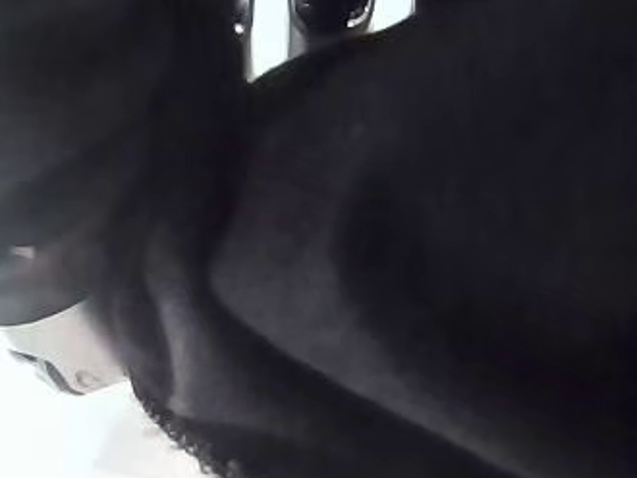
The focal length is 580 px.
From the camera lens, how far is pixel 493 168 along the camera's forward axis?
0.267 feet

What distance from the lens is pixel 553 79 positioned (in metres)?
0.08

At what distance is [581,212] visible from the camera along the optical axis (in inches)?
2.88

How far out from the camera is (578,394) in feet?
0.20

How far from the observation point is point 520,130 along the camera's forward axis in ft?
0.27

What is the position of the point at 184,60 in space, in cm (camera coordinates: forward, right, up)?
(10.6, -2.5, 3.3)

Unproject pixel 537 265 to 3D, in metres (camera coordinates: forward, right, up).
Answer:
(0.074, 0.025, -0.003)

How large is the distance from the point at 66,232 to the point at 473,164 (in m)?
0.08

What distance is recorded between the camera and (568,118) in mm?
80

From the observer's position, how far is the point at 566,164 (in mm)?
78

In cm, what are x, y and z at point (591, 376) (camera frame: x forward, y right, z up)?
(6.3, 2.7, -1.4)

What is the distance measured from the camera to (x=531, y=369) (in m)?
0.07

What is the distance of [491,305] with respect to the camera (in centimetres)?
7.5
